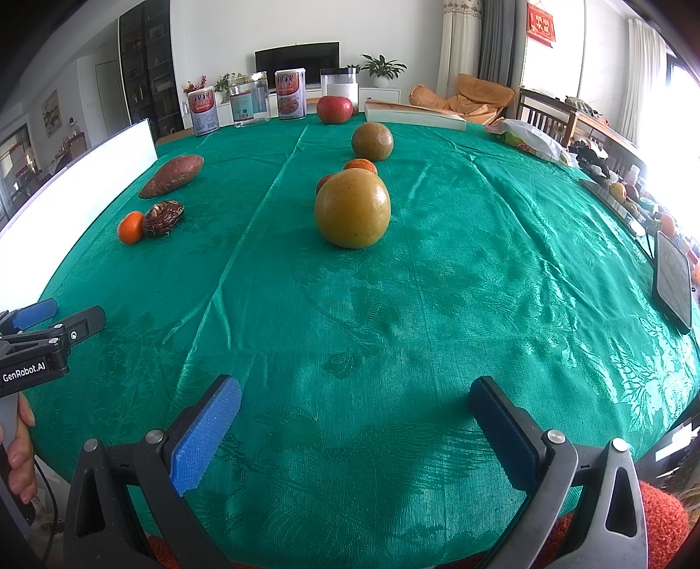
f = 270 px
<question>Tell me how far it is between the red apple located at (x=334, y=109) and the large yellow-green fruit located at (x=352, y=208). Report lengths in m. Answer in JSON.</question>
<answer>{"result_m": 0.387}</answer>
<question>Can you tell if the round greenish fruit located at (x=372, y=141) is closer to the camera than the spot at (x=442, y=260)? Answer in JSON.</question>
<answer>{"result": false}</answer>
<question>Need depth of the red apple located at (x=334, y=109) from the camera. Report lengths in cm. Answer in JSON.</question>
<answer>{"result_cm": 39.6}</answer>
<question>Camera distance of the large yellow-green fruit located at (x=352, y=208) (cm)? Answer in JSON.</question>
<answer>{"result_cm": 14.6}</answer>
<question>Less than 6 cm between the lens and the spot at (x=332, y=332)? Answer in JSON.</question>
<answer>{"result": false}</answer>
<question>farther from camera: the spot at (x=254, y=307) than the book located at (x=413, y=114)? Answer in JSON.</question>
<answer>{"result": false}</answer>
